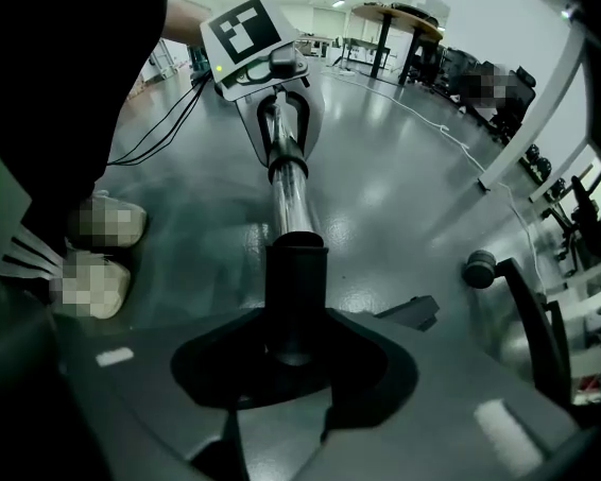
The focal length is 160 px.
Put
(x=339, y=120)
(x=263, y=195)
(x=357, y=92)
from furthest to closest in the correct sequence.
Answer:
(x=357, y=92) → (x=339, y=120) → (x=263, y=195)

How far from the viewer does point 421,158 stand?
0.400m

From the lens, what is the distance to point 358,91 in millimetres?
709

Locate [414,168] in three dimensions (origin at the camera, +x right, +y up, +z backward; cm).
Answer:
(31.8, 19.6, -36.8)

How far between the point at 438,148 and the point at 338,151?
478mm

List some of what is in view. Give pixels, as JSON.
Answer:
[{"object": "wand", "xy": [293, 193]}]

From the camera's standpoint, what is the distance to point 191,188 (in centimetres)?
27.0

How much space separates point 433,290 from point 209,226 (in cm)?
38.7

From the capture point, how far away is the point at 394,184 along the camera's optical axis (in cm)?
32.6

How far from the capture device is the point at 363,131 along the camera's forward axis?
43.7 centimetres

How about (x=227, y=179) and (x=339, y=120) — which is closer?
(x=227, y=179)

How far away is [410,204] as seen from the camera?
301 mm

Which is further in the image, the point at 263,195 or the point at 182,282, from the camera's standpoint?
the point at 263,195

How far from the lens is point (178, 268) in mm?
208

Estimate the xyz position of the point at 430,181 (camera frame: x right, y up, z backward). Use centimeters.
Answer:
(35.4, 15.7, -35.1)

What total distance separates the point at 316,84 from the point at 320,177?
0.179 m

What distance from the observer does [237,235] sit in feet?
0.773

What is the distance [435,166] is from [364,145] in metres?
0.253
